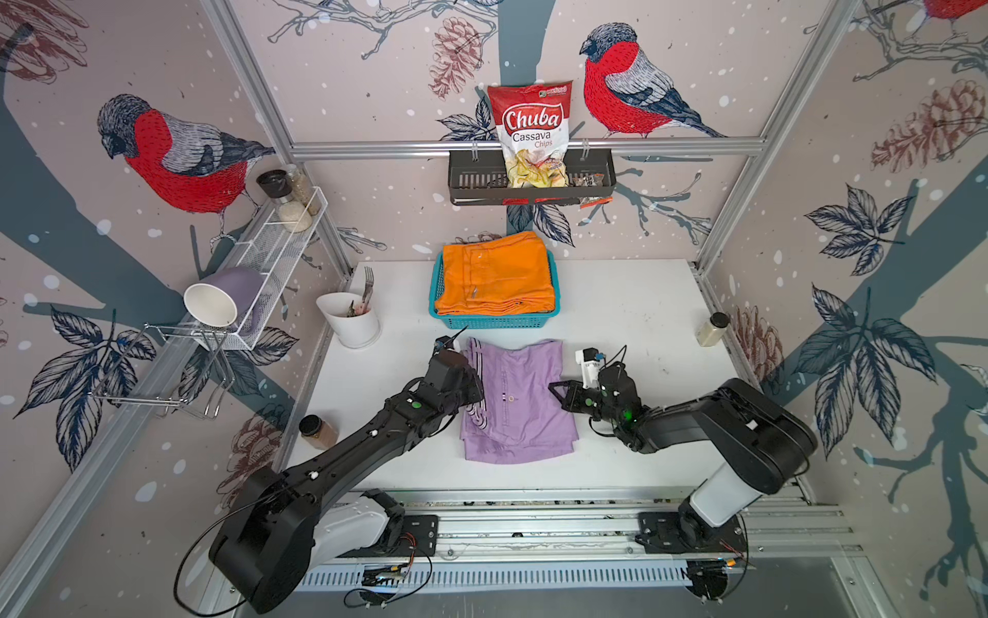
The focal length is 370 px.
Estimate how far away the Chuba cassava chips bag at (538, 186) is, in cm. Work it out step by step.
Actual size ~ 13.9 cm
Edge pixels: (509, 187), (567, 186)
Size in the image = sqrt((567 - 509)**2 + (187 - 186)**2) = 58 px
Depth = focal length * actual size / size in the image = 370 * 13.9 / 58 = 88.7 cm
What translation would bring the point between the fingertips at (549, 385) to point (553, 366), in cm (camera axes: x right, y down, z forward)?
1.2, -4.3, 1.8
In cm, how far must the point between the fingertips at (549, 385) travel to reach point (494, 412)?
15.1
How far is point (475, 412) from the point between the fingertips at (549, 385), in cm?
20.4
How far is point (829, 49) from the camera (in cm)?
77.0
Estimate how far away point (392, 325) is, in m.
1.093
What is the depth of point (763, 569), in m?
0.712
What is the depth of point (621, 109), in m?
0.917
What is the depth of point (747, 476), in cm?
47.9
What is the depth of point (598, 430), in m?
0.798
